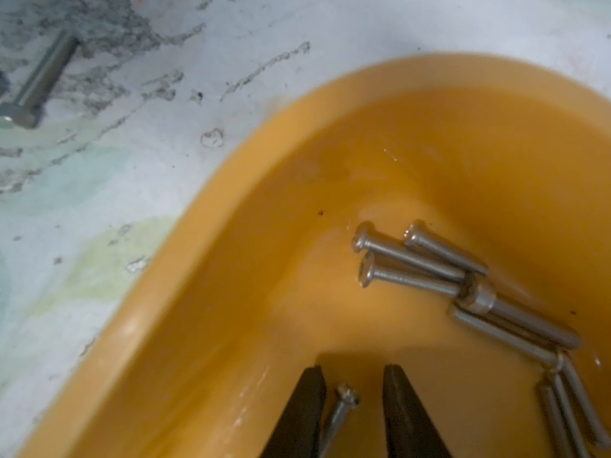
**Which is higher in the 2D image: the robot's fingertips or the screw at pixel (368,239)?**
the screw at pixel (368,239)

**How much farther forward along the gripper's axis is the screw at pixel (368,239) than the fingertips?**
22 millimeters

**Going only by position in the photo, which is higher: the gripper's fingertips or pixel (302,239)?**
pixel (302,239)

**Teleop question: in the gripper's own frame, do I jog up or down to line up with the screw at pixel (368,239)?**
up

